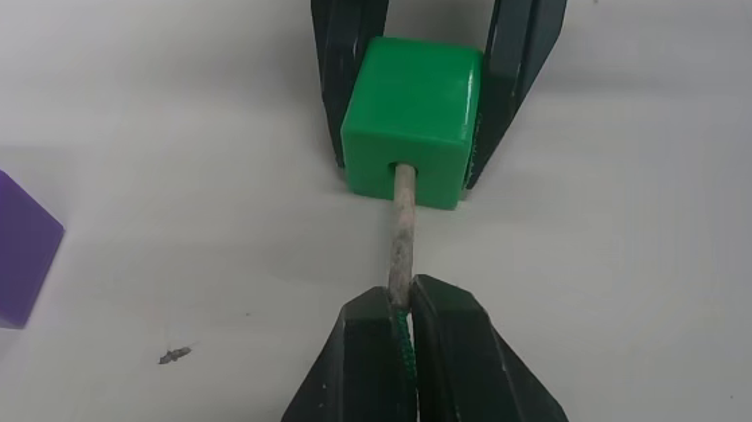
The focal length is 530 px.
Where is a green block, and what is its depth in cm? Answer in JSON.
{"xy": [412, 110], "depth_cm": 12.4}
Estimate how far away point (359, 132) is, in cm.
12.3
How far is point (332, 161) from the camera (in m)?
0.149
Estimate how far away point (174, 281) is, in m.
0.137
